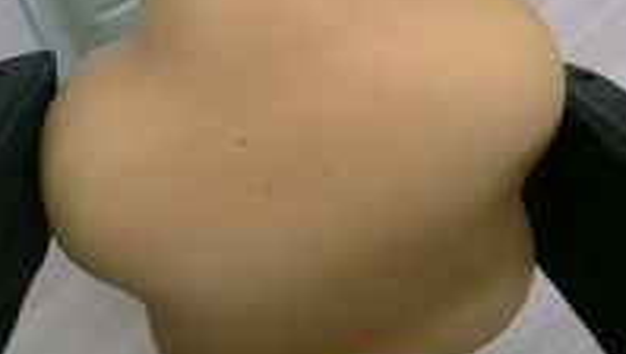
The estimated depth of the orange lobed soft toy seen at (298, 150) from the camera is 0.08 m.
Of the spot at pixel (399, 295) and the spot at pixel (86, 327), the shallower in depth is the spot at pixel (399, 295).
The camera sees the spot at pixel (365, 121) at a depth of 0.08 m.
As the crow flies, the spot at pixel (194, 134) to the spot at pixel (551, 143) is 0.05 m.
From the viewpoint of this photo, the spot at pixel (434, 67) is 0.08 m away.
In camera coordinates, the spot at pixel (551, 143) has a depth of 0.09 m.
